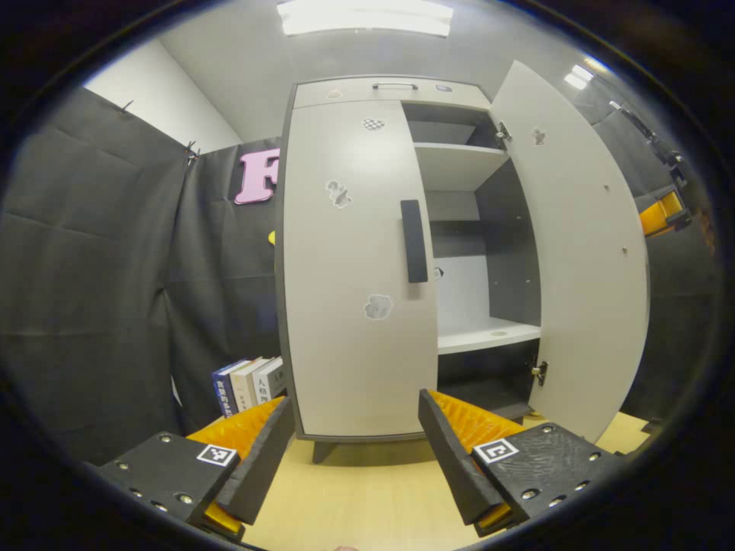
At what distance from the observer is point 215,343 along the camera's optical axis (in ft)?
3.23

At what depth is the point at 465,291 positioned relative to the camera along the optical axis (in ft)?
2.50

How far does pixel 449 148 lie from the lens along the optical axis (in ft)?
1.53

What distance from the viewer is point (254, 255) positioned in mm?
1038

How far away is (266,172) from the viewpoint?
107.9cm

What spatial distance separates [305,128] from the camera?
1.507ft

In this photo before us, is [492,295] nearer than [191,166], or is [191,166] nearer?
[492,295]

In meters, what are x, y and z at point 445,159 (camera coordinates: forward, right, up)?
(0.522, 0.198, 0.324)

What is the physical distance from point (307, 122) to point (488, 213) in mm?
584

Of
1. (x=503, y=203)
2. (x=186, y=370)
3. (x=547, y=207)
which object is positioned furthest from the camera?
(x=186, y=370)

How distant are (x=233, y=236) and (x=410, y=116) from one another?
947mm

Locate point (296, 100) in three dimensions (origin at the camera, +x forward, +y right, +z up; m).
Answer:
(0.470, -0.175, 0.529)

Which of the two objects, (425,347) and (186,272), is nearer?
(425,347)

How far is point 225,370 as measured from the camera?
51.1 centimetres

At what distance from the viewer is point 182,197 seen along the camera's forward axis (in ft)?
3.22

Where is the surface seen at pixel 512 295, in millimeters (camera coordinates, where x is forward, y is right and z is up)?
(585, 398, -58)

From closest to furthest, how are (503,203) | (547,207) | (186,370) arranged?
(547,207) → (503,203) → (186,370)

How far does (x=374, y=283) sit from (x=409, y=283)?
0.06m

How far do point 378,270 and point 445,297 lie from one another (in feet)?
1.36

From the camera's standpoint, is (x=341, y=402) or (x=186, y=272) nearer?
(x=341, y=402)

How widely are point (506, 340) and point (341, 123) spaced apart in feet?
2.15

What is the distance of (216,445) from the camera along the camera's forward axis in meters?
0.07

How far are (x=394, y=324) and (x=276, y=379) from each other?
37.4 cm
